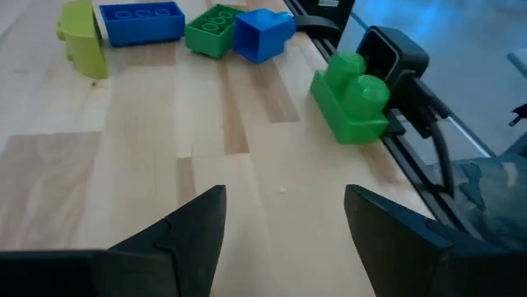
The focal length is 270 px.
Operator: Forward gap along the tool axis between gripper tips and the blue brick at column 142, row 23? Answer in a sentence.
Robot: For the fingertips to be even with the blue brick at column 142, row 23, the arm must advance 14.6 centimetres.
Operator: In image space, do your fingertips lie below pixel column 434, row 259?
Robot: No.
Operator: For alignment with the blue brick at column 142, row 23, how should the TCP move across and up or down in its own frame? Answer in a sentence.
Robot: In the tool frame, pointing the fingers straight at the blue brick at column 142, row 23 calls for a shift of 11.3 centimetres left and 8.0 centimetres up.
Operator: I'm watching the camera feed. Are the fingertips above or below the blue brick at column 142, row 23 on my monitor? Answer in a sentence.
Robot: In the picture, the fingertips are below the blue brick at column 142, row 23.
